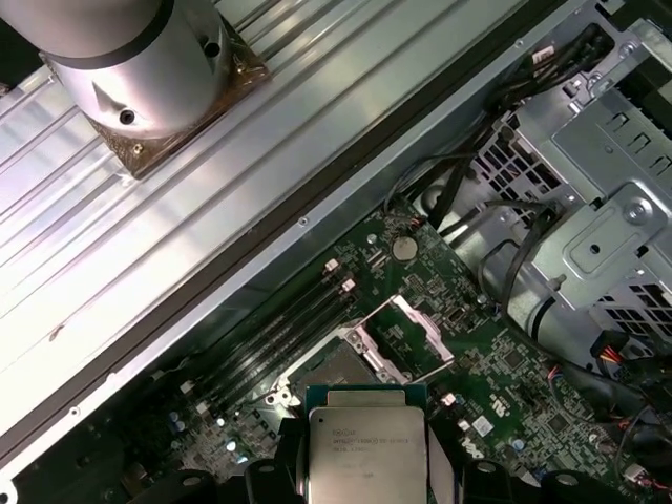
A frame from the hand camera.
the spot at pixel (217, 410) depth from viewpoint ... 32.3 cm
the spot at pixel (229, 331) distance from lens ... 33.9 cm
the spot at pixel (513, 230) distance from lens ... 35.2 cm
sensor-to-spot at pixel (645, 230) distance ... 25.5 cm
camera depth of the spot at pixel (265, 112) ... 38.0 cm
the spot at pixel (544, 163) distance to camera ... 26.9 cm
